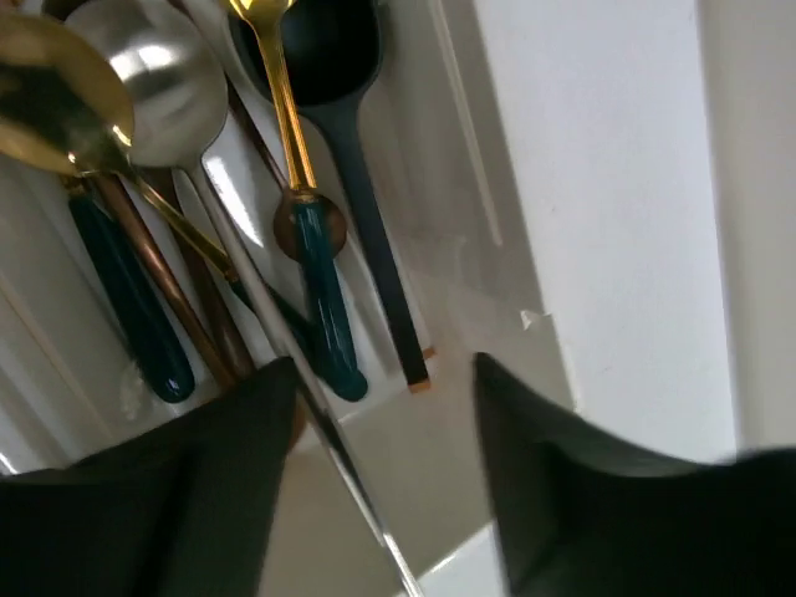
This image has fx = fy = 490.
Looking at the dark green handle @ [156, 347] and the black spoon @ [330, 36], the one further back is the dark green handle.
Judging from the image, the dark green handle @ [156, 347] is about 8 cm long.
